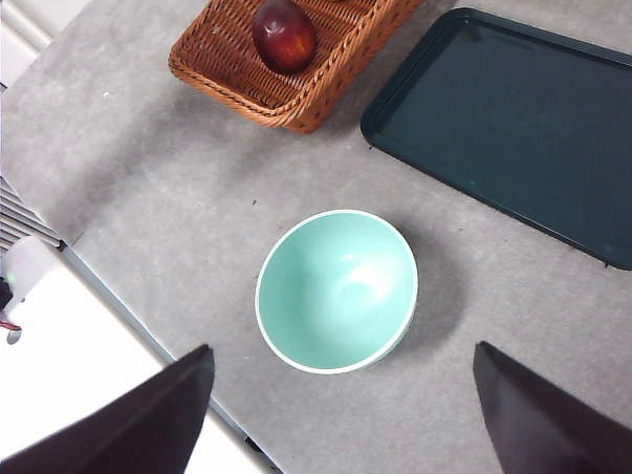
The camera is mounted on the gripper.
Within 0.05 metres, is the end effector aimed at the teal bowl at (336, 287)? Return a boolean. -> False
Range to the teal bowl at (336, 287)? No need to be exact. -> 0.39 metres
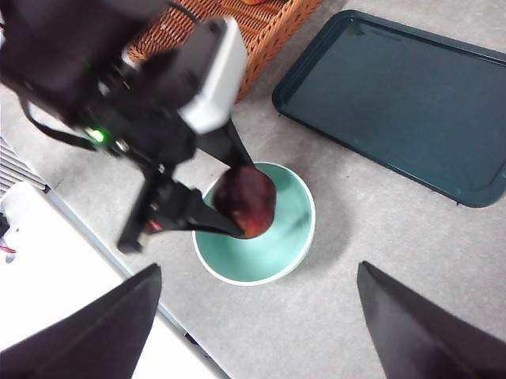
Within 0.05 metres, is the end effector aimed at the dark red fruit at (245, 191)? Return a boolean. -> True
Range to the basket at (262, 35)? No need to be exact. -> 0.41 metres
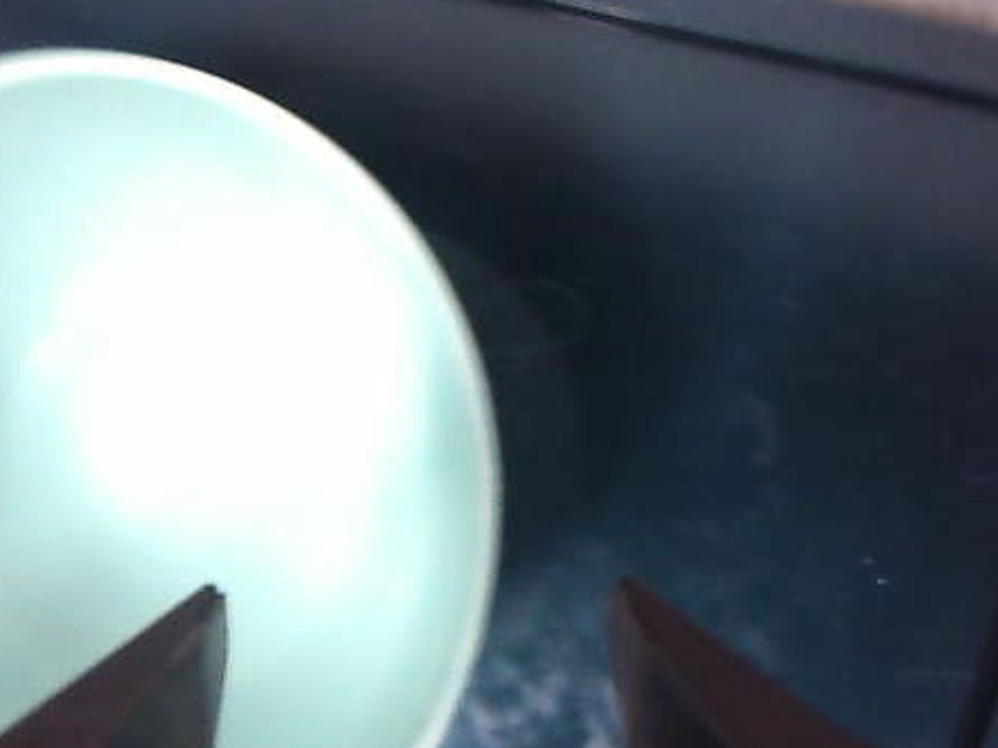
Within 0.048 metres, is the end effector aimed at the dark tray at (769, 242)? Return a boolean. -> False
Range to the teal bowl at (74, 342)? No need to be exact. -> 0.18 metres
